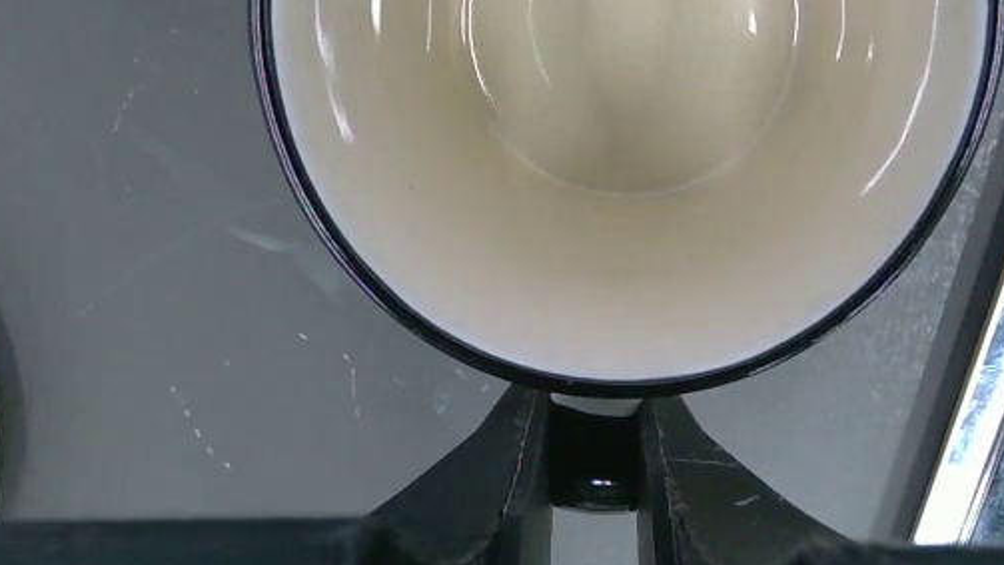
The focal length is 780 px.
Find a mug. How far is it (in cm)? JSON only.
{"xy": [627, 84], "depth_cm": 16.9}
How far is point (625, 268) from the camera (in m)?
0.126
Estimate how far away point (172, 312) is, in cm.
20.3
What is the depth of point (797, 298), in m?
0.107
